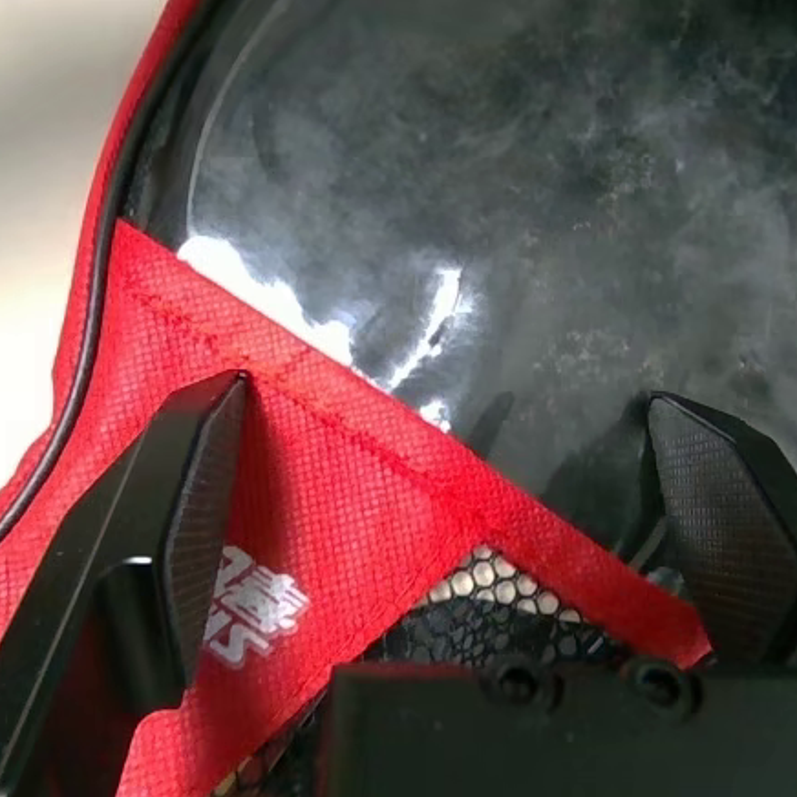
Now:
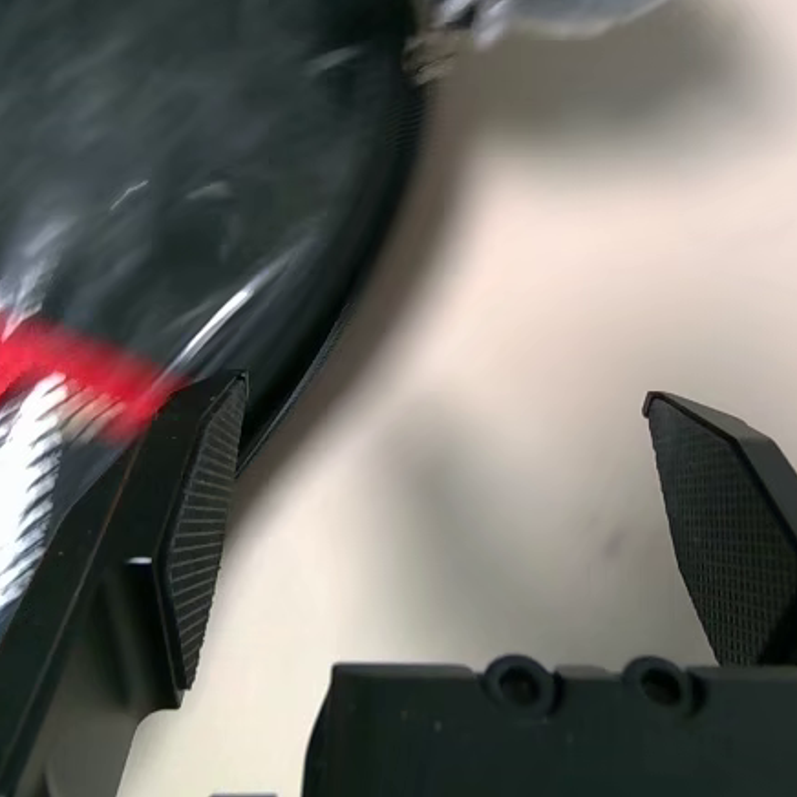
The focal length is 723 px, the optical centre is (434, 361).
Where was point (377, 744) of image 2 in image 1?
on the gripper
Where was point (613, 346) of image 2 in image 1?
out of view
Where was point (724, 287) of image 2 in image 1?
out of view
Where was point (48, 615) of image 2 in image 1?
on the gripper
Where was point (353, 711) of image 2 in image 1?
on the gripper
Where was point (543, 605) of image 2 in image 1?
out of view
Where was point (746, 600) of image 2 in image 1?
on the gripper
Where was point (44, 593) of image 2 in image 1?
on the gripper
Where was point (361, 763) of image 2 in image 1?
on the gripper
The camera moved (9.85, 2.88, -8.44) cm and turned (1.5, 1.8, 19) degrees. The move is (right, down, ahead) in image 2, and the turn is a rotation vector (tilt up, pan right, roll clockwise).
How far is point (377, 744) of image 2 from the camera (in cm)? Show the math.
Same point in image 1: it moves with the camera, so can't triangulate
Estimated depth ~ 5.9 cm
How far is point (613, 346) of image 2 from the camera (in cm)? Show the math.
Same point in image 1: out of view, so can't triangulate
Estimated depth ~ 22.1 cm
